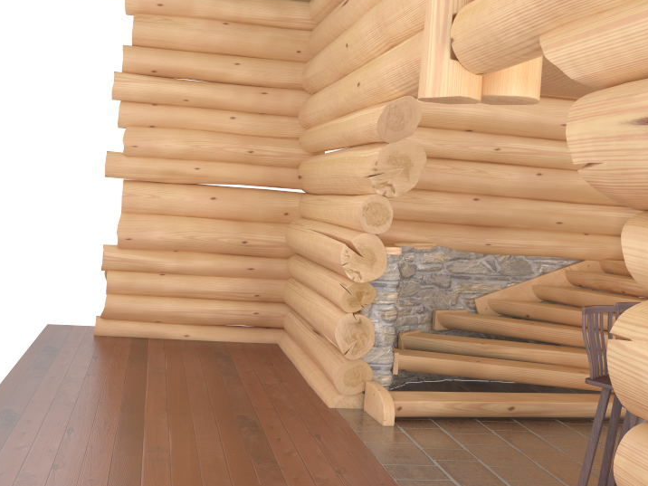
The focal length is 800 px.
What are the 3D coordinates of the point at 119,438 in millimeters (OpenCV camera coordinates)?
(-1543, 1470, 6013)

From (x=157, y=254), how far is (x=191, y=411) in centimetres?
350

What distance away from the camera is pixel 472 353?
8252mm

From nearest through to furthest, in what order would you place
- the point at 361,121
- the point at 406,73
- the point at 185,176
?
the point at 406,73, the point at 361,121, the point at 185,176

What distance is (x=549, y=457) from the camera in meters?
6.48

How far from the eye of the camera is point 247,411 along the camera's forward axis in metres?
7.07

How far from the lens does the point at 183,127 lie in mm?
9982

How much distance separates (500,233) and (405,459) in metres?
3.57

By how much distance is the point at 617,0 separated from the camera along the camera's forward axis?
10.9ft

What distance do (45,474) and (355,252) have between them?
3313 millimetres

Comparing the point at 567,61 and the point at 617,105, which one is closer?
the point at 617,105

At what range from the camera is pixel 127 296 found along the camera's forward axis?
10.0 m

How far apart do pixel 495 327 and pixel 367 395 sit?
1926 millimetres

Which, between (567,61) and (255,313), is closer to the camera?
(567,61)

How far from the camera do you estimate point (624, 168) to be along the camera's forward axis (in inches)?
118

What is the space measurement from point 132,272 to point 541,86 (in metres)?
5.47

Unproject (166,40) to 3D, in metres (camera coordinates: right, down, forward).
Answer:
(-1.95, -2.51, 9.77)

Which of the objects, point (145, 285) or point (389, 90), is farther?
point (145, 285)

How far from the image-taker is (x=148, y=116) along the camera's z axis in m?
9.83

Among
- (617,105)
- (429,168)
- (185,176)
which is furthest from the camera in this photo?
(185,176)

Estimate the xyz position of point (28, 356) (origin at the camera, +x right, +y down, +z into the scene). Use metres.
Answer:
(-3.17, 1.21, 8.50)

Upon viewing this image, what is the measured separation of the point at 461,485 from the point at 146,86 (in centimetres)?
627

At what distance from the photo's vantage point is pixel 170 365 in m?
8.63
